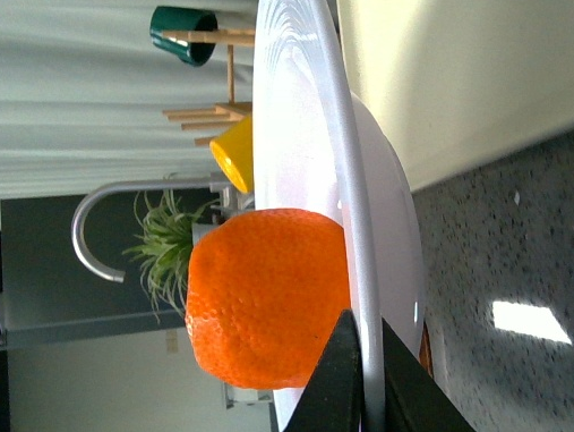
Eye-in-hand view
Seen from the camera, the plate at (310, 115) lies at a depth of 197 mm.
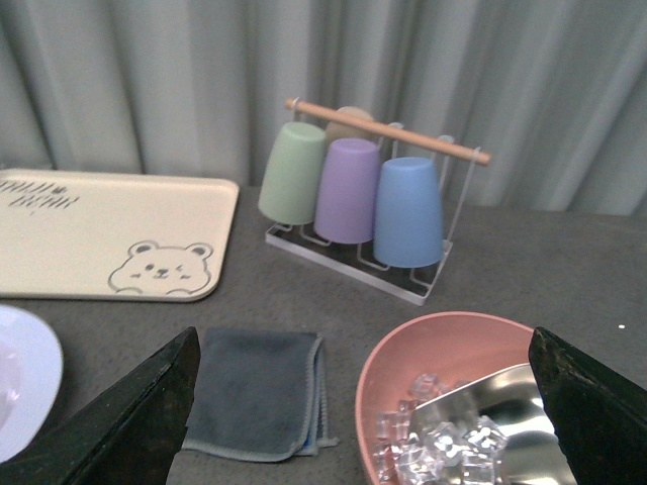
Seen from the camera, the spot at (109, 266) lies at a depth of 492 mm.
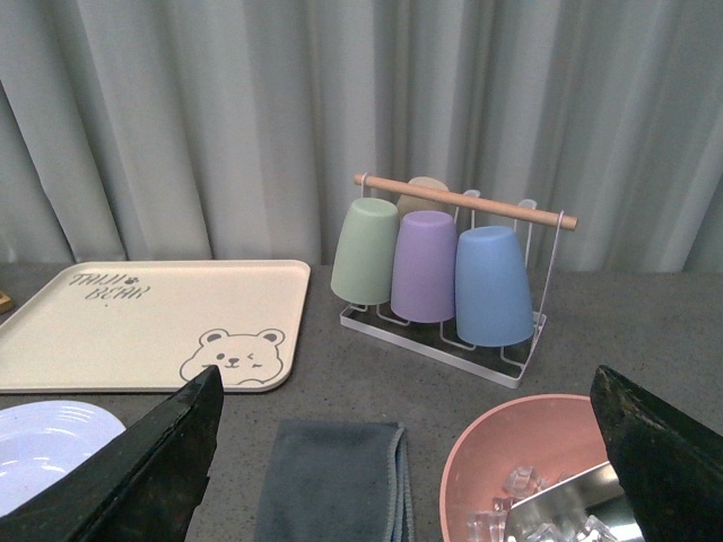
Seen from the camera, the spot at (376, 370) lies at a depth of 507 mm.
